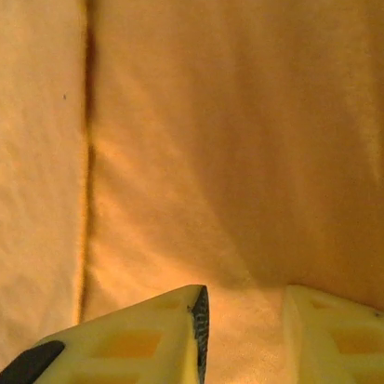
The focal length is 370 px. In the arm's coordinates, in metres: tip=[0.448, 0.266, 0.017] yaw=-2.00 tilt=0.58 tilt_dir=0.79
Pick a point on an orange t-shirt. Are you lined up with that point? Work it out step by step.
Orange t-shirt: at (272, 123)
Where the gripper would land: (248, 302)
Gap right in the image ≈ 0.006 m
Gap up in the image ≈ 0.047 m
Image right, in the arm's axes = (cos(yaw), sin(yaw)) = (cos(-2.00), sin(-2.00)) = (-0.416, -0.909)
Image up, in the arm's axes = (-sin(yaw), cos(yaw)) = (0.909, -0.416)
Move = gap right × image right + gap up × image up = 0.006 × (-0.416, -0.909) + 0.047 × (0.909, -0.416) = (0.040, -0.025) m
Goal = tip + move = (0.448, 0.266) + (0.040, -0.025) = (0.488, 0.241) m
Length of the move = √(0.040² + (-0.025)²) = 0.047 m
Lined up (within 0.02 m)? 0.047 ≥ 0.02, so no
